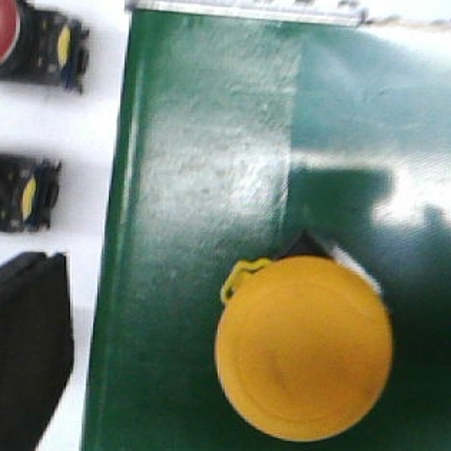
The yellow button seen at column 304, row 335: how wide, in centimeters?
The estimated width of the yellow button seen at column 304, row 335 is 3.7 cm.

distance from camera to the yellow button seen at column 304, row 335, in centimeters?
The image puts the yellow button seen at column 304, row 335 at a depth of 14.5 cm.

